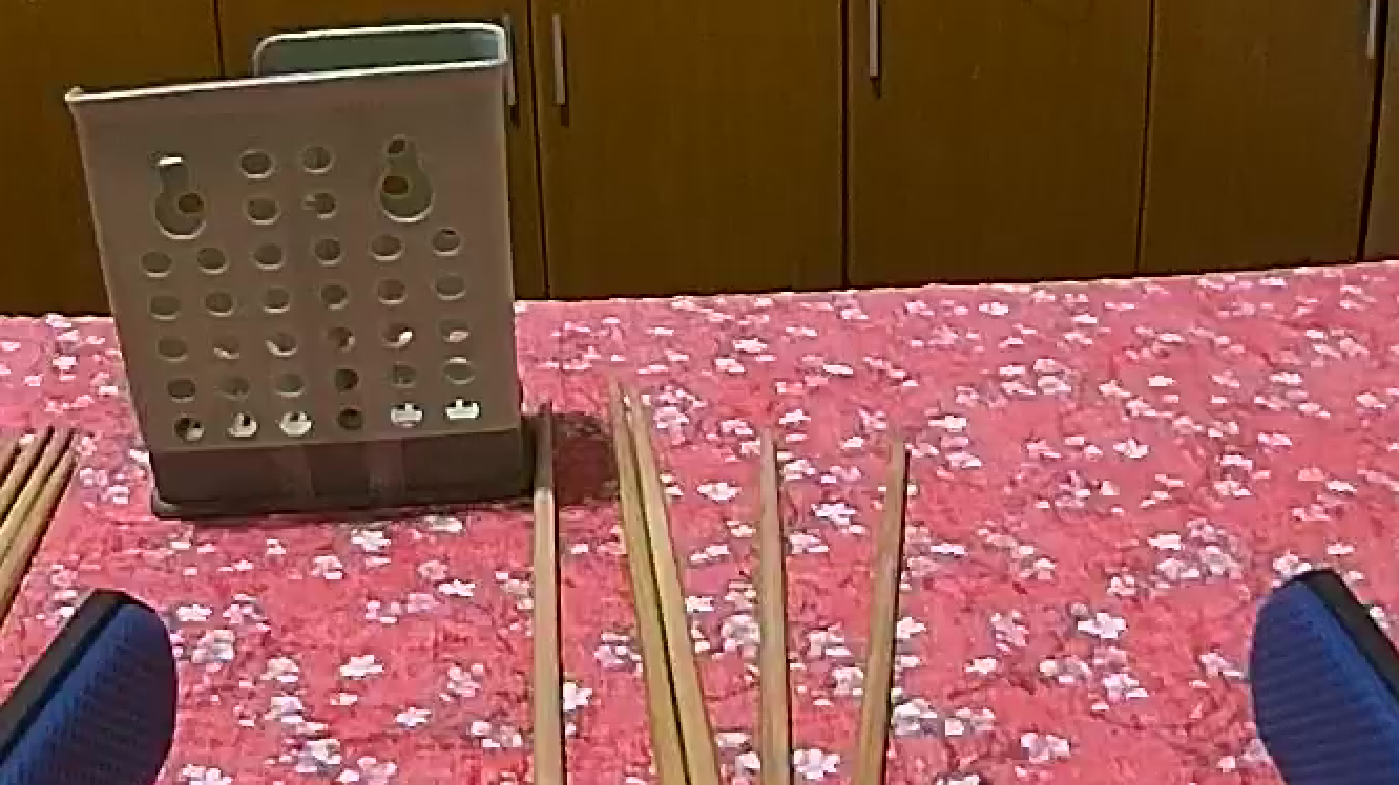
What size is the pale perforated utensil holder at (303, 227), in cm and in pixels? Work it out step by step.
Actual size ≈ 15.6 cm
Edges: (285, 34), (311, 507)
Size in pixels = √((311 - 285)² + (507 - 34)²) = 474 px
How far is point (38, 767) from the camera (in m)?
0.08
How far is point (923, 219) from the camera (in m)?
1.66
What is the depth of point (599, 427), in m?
0.46
